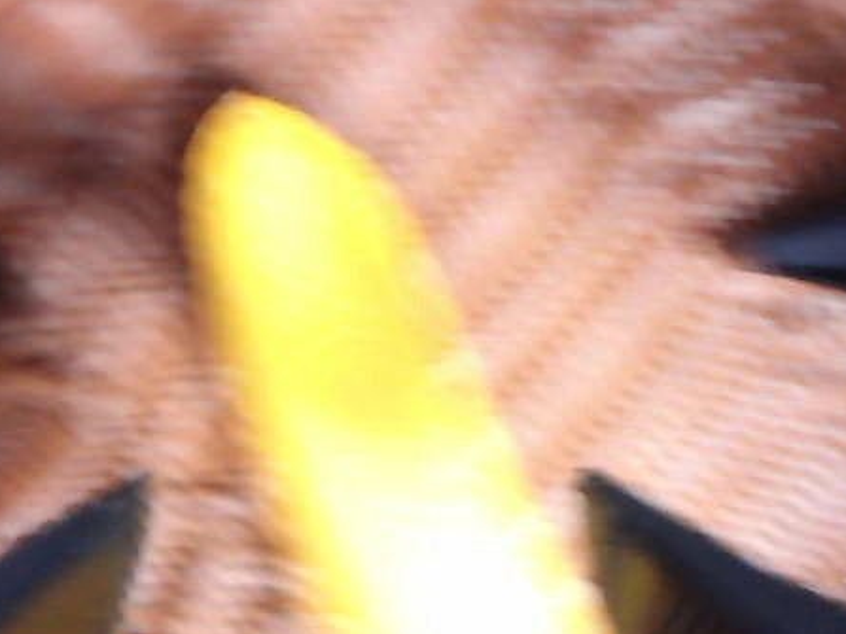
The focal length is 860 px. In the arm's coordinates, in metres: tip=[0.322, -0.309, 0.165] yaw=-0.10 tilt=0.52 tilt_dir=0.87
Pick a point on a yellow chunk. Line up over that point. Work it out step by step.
Yellow chunk: pixel (370, 479)
Where the gripper would land: (300, 474)
Offset right in the picture ≈ 0.014 m
Offset up in the picture ≈ -0.002 m
Picture right, in the arm's axes = (cos(yaw), sin(yaw)) = (cos(-0.10), sin(-0.10)) = (0.995, -0.100)
Picture up, in the arm's axes = (-sin(yaw), cos(yaw)) = (0.100, 0.995)
Move = offset right · picture right + offset up · picture up = 0.014 · (0.995, -0.100) + (-0.002) · (0.100, 0.995) = (0.014, -0.003) m
Target = tip + move = (0.322, -0.309) + (0.014, -0.003) = (0.336, -0.312) m
Length of the move = √(0.014² + (-0.003)²) = 0.014 m
Lined up before moving (within 0.02 m)? 0.014 < 0.02, so yes
